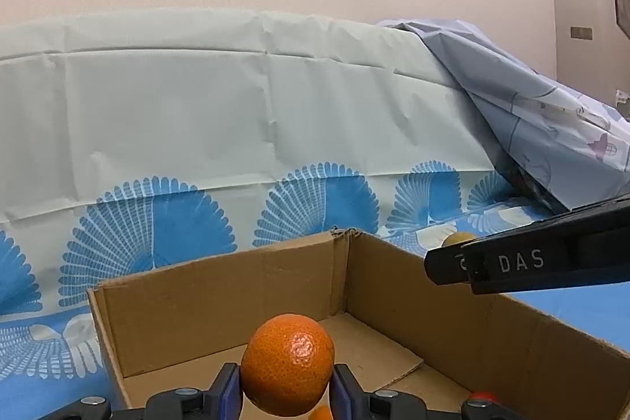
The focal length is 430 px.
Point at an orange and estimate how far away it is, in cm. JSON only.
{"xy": [288, 359], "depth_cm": 14.2}
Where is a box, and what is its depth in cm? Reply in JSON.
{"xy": [167, 326], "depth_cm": 39.0}
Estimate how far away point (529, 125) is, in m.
0.88
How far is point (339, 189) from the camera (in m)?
0.75
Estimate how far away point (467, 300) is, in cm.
35.0
